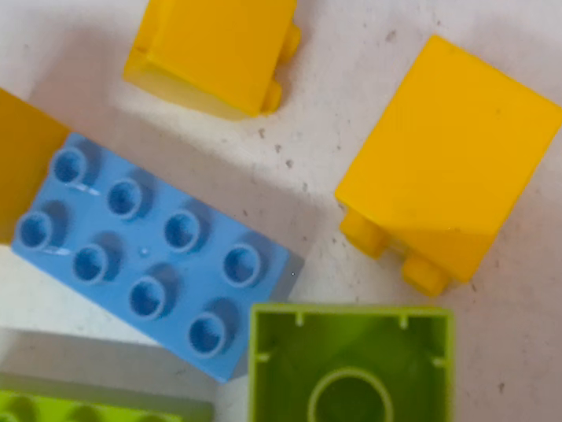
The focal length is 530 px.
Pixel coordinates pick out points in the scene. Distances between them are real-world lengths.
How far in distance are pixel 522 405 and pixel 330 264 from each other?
5.7 cm

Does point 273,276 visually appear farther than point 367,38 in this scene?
No

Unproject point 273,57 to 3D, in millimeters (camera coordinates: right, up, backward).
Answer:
(-1, 36, -135)

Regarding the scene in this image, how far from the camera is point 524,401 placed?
0.12 metres

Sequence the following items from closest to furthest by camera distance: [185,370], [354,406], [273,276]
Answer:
[354,406]
[273,276]
[185,370]

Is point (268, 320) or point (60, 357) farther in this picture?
point (60, 357)

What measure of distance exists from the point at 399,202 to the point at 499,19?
67 mm

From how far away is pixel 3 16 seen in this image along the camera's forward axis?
0.17 meters

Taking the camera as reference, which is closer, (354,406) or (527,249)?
(354,406)

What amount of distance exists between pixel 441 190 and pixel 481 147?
1.1cm

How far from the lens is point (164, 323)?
12.5cm

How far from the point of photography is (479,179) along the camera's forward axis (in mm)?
101

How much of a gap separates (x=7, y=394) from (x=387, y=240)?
0.314 feet

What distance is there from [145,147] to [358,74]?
0.205 ft

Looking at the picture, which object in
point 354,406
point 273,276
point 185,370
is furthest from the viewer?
point 185,370

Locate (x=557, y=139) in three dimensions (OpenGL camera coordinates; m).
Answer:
(0.071, 0.017, -0.129)

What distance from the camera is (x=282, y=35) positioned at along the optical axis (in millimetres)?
136

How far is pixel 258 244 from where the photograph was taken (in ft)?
0.40

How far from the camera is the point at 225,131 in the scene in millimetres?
150

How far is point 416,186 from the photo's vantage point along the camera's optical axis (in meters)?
0.10

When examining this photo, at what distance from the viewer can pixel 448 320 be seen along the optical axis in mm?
77

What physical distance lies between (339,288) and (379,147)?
0.04 metres

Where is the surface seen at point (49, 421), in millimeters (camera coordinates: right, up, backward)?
(-53, -46, -129)
